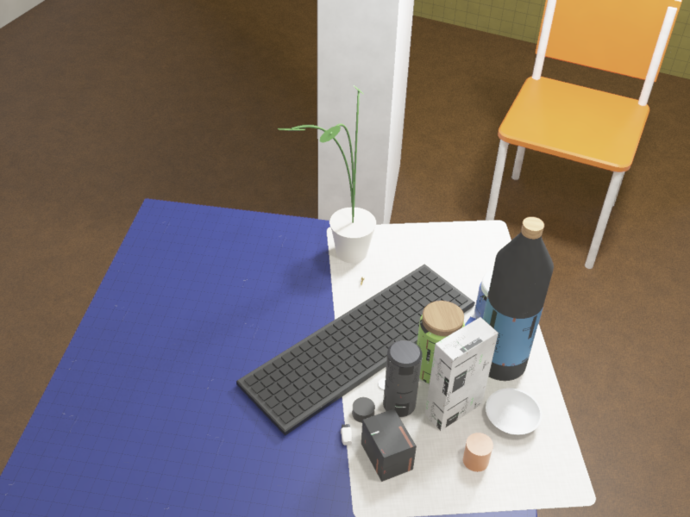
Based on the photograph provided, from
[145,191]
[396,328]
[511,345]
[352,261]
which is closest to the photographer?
[511,345]

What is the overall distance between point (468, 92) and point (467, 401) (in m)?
2.676

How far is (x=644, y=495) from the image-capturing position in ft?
7.535

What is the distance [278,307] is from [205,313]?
0.129 meters

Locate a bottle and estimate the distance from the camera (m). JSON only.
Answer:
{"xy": [517, 299], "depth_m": 1.245}

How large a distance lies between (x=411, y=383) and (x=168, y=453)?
387mm

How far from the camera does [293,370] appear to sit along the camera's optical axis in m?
1.370

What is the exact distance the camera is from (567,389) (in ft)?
8.388

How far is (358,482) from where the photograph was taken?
4.056 ft

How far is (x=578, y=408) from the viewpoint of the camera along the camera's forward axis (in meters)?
2.503

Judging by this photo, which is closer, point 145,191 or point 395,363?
point 395,363

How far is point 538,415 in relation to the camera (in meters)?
1.312

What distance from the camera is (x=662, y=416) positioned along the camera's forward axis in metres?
2.489

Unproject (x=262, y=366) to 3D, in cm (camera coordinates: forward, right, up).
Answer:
(137.4, -13.7, -18.0)

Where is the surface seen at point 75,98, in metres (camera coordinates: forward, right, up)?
(3.659, -1.192, 0.708)

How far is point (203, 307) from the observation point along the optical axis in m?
1.487

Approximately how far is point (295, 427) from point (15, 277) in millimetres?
1894

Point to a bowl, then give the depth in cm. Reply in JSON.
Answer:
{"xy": [513, 411], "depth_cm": 133.1}

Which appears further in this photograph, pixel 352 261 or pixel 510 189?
pixel 510 189
